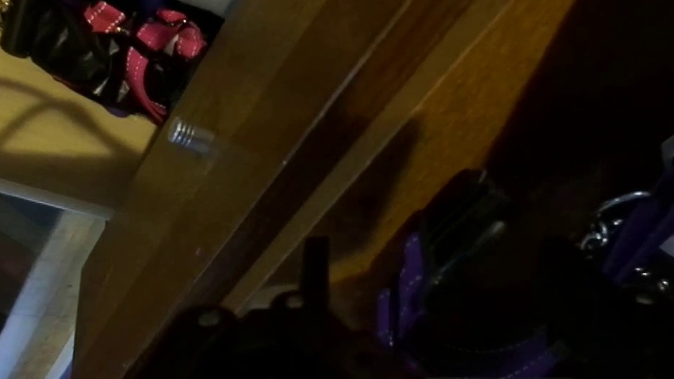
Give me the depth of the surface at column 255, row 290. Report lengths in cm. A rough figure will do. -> approximately 20 centimeters
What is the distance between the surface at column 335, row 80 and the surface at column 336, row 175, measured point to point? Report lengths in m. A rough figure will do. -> approximately 0.03 meters
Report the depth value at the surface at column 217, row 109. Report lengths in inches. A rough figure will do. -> approximately 9 inches
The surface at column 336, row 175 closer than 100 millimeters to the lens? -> no
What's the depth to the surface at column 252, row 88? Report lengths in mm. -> approximately 213 millimeters
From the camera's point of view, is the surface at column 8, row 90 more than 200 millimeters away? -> yes
